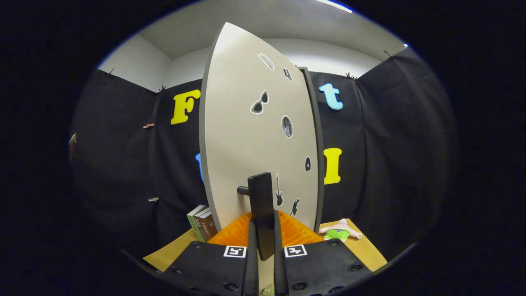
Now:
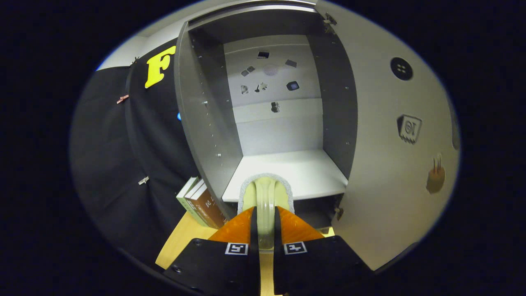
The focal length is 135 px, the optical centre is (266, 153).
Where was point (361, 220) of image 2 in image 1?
hidden
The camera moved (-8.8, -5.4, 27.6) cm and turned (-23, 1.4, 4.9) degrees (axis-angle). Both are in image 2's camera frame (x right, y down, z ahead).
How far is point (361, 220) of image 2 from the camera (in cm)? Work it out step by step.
Same point in image 1: hidden, so can't triangulate
Depth: about 21.6 cm
